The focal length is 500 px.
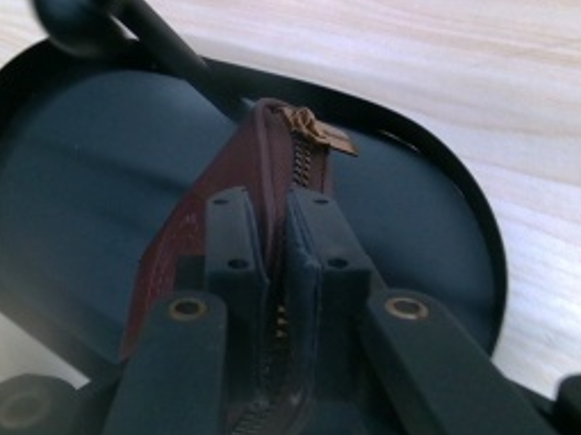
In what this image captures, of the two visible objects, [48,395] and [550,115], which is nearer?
[48,395]

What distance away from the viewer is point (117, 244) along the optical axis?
25.0 centimetres

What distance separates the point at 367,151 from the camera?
22.1 cm

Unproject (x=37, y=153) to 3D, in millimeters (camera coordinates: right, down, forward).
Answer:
(-154, -39, 283)

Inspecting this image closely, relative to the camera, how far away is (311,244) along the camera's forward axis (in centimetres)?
9.0

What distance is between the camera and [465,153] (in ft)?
0.70

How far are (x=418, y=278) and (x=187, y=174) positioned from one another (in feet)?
0.39

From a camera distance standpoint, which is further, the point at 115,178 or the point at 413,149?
the point at 115,178

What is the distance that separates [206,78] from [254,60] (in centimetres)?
4.7

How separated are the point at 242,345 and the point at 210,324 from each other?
0.044ft

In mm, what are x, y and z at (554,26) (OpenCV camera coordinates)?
(107, -79, 216)

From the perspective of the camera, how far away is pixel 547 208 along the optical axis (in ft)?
0.66

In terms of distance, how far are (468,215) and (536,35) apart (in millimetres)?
83

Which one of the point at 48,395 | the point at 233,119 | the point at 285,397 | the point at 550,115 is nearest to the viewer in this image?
the point at 48,395

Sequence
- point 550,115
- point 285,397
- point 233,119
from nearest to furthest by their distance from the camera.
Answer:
point 285,397, point 550,115, point 233,119

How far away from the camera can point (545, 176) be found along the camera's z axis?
7.99 inches

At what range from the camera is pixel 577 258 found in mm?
193

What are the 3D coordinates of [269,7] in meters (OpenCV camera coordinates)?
(-0.011, -0.112, 0.261)

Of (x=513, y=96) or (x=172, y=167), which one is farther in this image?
(x=172, y=167)

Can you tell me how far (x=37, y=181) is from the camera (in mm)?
277

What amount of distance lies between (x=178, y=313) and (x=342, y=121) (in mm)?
167

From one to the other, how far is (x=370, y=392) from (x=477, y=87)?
0.18 metres

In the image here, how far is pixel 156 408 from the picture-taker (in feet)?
0.18
